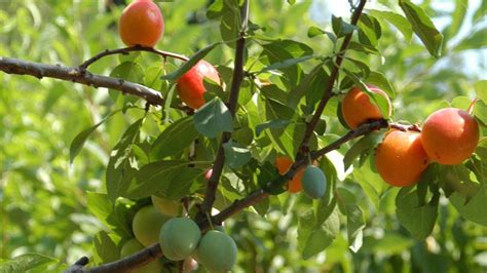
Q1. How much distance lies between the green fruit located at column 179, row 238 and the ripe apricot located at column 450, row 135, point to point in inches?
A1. 8.5 inches

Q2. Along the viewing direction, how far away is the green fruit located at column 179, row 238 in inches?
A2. 34.5 inches

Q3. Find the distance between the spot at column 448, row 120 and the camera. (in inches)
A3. 36.2 inches

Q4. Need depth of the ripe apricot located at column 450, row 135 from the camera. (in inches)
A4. 35.6 inches

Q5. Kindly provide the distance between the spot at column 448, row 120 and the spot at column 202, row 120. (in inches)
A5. 7.4 inches

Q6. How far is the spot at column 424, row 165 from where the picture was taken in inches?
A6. 37.6 inches

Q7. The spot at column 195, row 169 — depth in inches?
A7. 38.5 inches

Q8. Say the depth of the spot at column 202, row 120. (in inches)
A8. 34.9 inches

